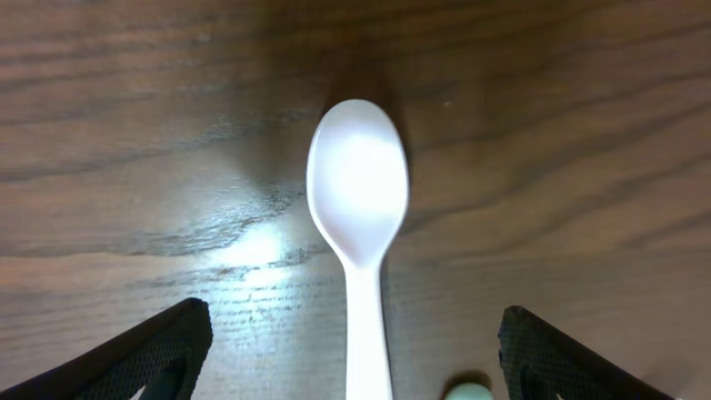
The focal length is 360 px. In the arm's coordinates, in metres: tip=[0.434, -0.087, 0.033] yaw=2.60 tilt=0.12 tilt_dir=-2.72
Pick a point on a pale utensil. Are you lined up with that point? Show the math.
Pale utensil: at (357, 167)
Spot straight below the gripper: (345, 265)
Error right in the image ≈ 0.003 m
Error up in the image ≈ 0.036 m
Image right, in the arm's axes = (cos(yaw), sin(yaw)) = (cos(2.60), sin(2.60)) = (-0.857, 0.516)
Image up, in the arm's axes = (-sin(yaw), cos(yaw)) = (-0.516, -0.857)
Move = error right × image right + error up × image up = 0.003 × (-0.857, 0.516) + 0.036 × (-0.516, -0.857) = (-0.021, -0.029) m
Goal = tip + move = (0.434, -0.087) + (-0.021, -0.029) = (0.413, -0.116) m
Distance to move = √((-0.021)² + (-0.029)²) = 0.036 m
Lined up (within 0.02 m)? 0.036 ≥ 0.02, so no
